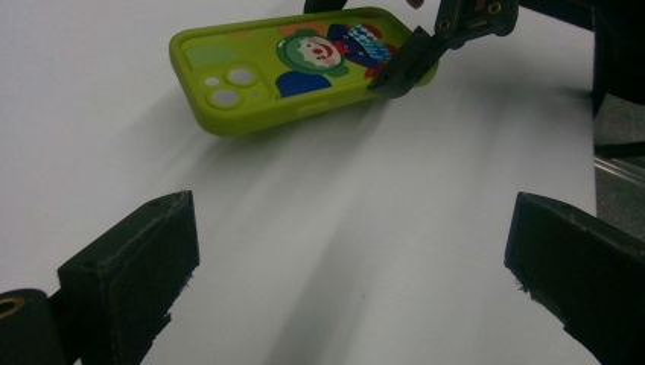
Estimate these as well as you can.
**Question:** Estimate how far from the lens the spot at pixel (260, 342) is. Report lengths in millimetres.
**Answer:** 153 millimeters.

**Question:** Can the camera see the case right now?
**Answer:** Yes.

